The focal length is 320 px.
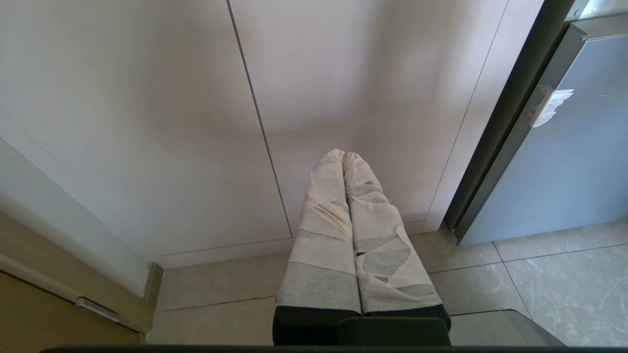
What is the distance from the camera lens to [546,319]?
0.975 m

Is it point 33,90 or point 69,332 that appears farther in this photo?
point 69,332

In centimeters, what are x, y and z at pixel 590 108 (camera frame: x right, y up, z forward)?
(56.1, 14.2, 64.9)

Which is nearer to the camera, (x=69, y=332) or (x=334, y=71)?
(x=334, y=71)

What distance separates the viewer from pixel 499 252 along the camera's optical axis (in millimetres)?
1116

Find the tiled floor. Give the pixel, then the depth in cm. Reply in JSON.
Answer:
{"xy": [539, 280], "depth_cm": 105.1}

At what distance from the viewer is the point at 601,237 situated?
3.689 feet

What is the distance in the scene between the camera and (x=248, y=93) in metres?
0.609

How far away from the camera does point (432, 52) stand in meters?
0.594

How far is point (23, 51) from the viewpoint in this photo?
1.597ft

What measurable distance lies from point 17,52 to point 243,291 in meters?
0.830

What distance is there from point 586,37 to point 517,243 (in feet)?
2.641

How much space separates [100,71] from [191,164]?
0.844ft

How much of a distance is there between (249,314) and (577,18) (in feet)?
3.502

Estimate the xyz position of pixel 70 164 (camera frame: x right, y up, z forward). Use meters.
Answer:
(-0.501, 0.029, 0.667)

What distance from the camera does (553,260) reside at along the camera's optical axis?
1.088 m

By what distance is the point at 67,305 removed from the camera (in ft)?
2.298

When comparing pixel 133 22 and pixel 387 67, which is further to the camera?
pixel 387 67
